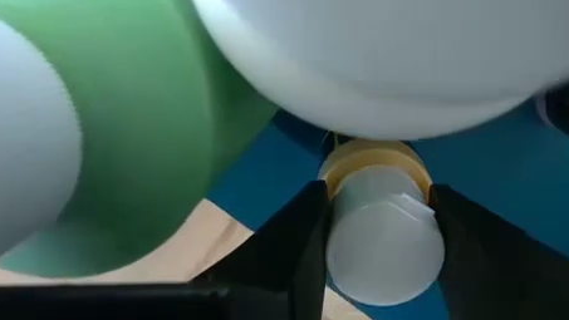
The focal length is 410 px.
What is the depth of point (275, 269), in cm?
6.3
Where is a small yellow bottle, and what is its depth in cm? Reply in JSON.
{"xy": [382, 229], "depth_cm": 8.8}
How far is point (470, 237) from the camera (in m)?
0.076
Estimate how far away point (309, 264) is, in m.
0.075
